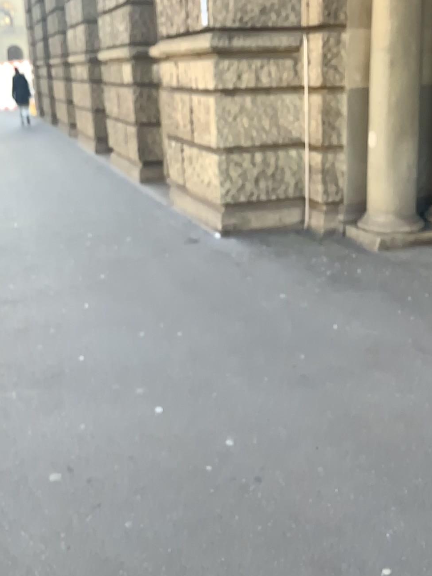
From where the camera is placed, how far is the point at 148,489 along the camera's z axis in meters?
2.72

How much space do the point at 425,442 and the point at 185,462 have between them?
3.25 feet

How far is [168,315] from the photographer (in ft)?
14.7

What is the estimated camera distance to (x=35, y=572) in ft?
7.55

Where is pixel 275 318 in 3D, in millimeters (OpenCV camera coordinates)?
(363, 190, 4365)

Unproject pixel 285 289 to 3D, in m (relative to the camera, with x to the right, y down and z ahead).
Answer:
(0.47, 0.01, 4.87)

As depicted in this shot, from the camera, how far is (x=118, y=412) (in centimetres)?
332

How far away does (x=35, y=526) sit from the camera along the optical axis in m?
2.53

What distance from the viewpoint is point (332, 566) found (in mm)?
2268

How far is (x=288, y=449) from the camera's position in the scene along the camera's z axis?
9.70 ft

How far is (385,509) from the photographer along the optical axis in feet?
8.32

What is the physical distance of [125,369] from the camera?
149 inches

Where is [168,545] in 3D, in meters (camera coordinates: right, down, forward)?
(-0.15, 0.84, 2.40)
